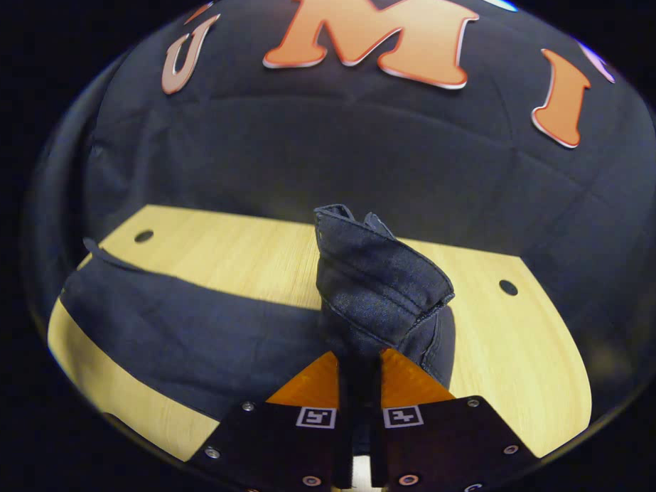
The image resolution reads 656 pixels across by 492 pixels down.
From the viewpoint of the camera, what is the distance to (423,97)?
29.0cm

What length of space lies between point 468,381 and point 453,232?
0.388 m

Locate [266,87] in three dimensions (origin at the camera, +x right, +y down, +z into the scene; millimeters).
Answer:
(-129, -342, 322)

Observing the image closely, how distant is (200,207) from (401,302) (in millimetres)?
599

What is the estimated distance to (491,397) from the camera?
18.6 cm

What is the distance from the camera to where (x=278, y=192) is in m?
0.484

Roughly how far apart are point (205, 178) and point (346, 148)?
353mm

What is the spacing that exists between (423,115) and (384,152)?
0.369 feet

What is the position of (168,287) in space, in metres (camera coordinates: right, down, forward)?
(-0.264, 0.074, 0.298)

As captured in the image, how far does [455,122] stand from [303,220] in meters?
0.407

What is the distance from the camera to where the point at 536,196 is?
359 mm

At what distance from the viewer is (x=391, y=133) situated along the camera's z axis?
0.355 m

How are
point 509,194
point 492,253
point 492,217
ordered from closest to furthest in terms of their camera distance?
point 509,194
point 492,217
point 492,253

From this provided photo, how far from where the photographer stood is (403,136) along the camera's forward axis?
1.163 ft

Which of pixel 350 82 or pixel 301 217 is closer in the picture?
pixel 350 82

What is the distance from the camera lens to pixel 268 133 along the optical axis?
39.3 cm

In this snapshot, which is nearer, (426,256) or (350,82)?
(350,82)

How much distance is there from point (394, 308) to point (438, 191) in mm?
390

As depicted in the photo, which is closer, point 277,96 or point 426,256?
point 277,96

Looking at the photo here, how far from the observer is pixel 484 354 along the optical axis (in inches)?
10.04

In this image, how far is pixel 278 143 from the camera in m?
0.406

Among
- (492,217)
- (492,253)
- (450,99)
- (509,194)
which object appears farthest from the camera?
(492,253)

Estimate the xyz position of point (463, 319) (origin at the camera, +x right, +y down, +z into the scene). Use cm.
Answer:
(22.8, 14.4, 32.1)
